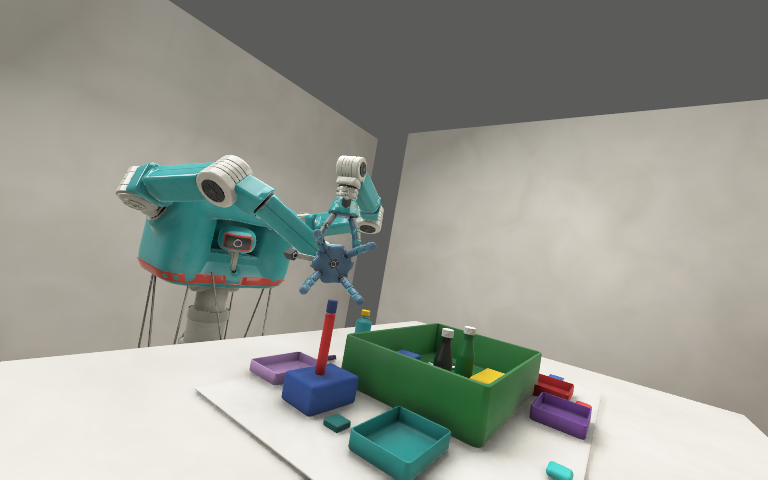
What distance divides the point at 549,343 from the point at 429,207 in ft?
4.628

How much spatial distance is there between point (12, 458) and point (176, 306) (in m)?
1.979

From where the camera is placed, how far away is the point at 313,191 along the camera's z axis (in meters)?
2.900

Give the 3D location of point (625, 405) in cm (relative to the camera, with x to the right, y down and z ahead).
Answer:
(65.0, 44.5, 90.3)

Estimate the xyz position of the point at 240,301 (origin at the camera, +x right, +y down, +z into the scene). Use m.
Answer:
(-1.050, 0.450, 2.454)

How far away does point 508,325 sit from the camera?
8.048 feet

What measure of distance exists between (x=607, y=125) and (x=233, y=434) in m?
2.713

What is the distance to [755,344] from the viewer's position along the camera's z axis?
5.725 feet

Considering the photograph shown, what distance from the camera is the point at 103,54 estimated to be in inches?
66.85

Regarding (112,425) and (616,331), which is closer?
(112,425)

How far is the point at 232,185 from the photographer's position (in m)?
0.726

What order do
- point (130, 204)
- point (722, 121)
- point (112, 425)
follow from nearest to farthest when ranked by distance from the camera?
point (112, 425)
point (130, 204)
point (722, 121)

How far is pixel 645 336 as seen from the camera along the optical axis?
200.2 cm

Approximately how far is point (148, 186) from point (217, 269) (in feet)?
1.048

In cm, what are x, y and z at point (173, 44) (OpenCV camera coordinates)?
(-121.8, -113.1, 194.0)

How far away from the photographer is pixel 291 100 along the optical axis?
2623mm

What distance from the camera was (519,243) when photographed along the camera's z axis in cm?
249.3

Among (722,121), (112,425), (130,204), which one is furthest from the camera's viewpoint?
(722,121)

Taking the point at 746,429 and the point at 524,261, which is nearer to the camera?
the point at 746,429

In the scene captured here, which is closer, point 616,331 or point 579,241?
point 616,331

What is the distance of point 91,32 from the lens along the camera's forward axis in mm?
1653

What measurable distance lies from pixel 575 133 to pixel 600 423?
2.197 meters

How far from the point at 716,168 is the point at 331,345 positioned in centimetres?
238.6
